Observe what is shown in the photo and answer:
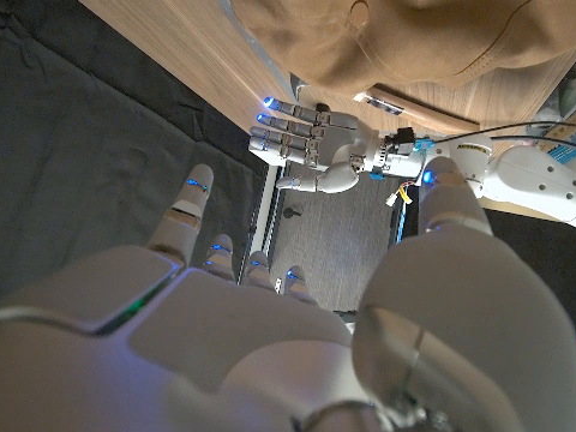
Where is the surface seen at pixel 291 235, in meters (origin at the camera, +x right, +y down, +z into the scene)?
(0.036, 0.146, 2.097)

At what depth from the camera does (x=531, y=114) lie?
1.370 feet

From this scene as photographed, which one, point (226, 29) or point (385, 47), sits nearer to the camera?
point (385, 47)

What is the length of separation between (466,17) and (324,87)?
5.10 inches

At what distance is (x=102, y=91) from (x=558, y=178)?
2.704ft

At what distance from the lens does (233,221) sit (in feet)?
3.419

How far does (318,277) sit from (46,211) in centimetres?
160.3

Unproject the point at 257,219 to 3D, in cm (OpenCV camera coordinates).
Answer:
(-12.3, 1.3, 115.7)

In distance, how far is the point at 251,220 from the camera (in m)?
1.128

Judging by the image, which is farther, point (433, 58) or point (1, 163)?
point (1, 163)

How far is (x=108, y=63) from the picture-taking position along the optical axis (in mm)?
617

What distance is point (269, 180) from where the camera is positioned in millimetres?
1171

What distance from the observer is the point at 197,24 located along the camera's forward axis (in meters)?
0.462

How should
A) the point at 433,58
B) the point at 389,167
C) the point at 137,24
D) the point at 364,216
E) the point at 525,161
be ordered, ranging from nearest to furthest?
the point at 433,58 → the point at 525,161 → the point at 389,167 → the point at 137,24 → the point at 364,216

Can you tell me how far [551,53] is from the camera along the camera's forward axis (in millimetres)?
214

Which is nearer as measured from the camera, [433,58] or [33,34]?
[433,58]

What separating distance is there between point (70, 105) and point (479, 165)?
0.747 m

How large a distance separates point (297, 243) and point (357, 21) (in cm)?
187.8

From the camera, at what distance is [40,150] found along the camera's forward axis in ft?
1.886

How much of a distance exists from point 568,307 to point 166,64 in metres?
2.095

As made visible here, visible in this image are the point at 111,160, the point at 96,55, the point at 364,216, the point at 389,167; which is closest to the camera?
the point at 389,167

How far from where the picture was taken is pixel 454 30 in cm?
20.4

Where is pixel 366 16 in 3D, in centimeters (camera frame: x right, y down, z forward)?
(6.8, -15.6, 22.2)
